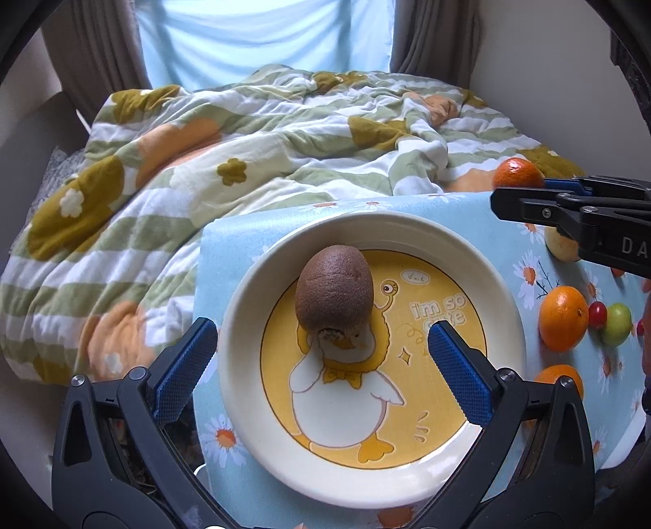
If the image were displayed upside down on a monitor, which of the small orange at (514, 171) or the kiwi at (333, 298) would a viewer see further up the screen? The kiwi.
If a caption for this image read 'the small orange at (514, 171) is on the left, the kiwi is on the right', would the caption contain an error? Yes.
Project the centers of the kiwi and the small orange at (514, 171) onto the image's horizontal axis. Which end of the resulting interval, right or left, comes from the small orange at (514, 171)? Right.
